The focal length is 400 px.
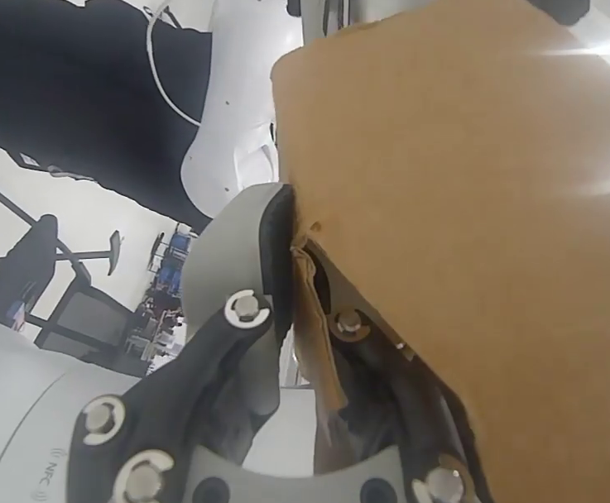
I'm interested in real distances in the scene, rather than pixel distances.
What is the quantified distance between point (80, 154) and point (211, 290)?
2.221 ft

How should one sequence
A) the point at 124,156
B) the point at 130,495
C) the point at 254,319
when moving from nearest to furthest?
the point at 130,495 → the point at 254,319 → the point at 124,156

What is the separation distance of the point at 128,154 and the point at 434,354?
664 mm

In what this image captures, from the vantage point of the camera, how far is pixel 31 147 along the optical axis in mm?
664

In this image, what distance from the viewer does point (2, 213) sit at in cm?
175.6

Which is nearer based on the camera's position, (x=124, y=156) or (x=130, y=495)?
(x=130, y=495)

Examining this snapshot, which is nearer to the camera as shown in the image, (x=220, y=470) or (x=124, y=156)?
(x=220, y=470)

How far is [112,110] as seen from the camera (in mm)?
609

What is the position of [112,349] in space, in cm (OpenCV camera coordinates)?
(-95.0, 48.3, 195.2)

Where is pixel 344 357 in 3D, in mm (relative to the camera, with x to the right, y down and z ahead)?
(9, 23, 89)

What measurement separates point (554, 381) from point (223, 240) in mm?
79

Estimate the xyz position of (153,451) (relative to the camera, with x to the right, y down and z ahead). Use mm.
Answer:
(-24, 32, 64)

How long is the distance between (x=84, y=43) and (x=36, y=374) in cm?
53.1

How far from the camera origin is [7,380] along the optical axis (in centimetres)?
34.8

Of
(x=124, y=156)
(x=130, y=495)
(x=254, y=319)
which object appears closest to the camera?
(x=130, y=495)

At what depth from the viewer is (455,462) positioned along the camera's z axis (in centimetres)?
6.5

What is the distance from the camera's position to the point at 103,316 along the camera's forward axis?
1925 mm

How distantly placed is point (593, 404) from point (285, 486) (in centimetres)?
5.6

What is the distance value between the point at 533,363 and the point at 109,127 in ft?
2.250

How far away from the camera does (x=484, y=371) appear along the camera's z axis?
76mm

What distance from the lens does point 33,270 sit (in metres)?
1.372

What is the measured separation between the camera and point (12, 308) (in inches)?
51.84
